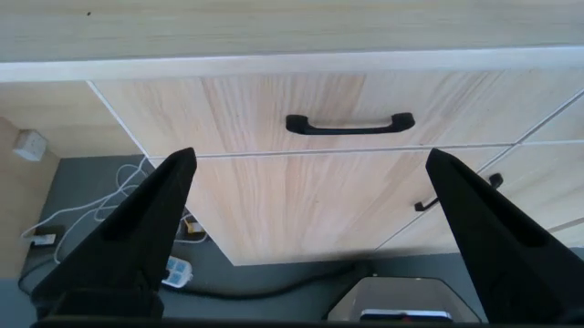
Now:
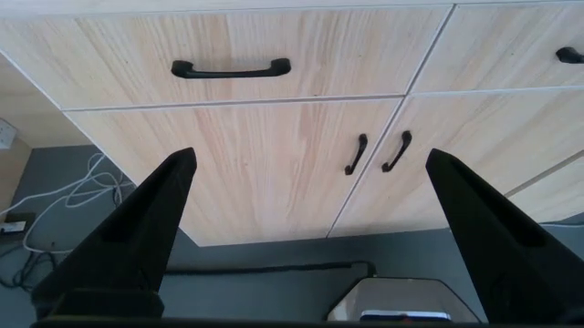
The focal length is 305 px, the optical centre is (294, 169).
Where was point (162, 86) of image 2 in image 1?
[265, 136]
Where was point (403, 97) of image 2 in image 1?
[512, 145]
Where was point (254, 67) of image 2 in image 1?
[374, 122]
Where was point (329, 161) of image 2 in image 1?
[403, 199]
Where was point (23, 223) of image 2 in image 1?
[53, 236]
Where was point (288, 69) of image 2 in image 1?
[412, 125]
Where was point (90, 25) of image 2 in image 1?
[215, 84]
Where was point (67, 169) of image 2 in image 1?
[95, 181]
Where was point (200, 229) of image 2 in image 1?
[243, 253]
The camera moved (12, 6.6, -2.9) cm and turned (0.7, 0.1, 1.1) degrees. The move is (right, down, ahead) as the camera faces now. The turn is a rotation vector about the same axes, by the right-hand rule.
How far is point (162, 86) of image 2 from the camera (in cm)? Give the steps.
Same point in image 1: (265, 136)
Lens distortion: small
With the camera's turn undone = (265, 136) rotated by (-0.7, -0.1, -1.1) degrees = (264, 140)
Disparity in x = 264 − 162 = 102 px
Pixels from centre = 264 − 294 = -30 px
Depth = (focal length × move right − pixels from centre × move ahead) / disparity = (305 × 12 − (-30) × (-2.9)) / 102 = (3660 − 87) / 102 = 3573 / 102 = 35.0 cm
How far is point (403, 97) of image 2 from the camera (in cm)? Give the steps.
Same point in image 1: (512, 145)
Lens distortion: small
With the camera's turn undone = (512, 145) rotated by (-0.7, -0.1, -1.1) degrees = (511, 145)
Disparity in x = 511 − 403 = 108 px
Pixels from centre = 511 − 294 = 217 px
Depth = (focal length × move right − pixels from centre × move ahead) / disparity = (305 × 12 − 217 × (-2.9)) / 108 = (3660 − (-629.3)) / 108 = 4289.3 / 108 = 39.7 cm
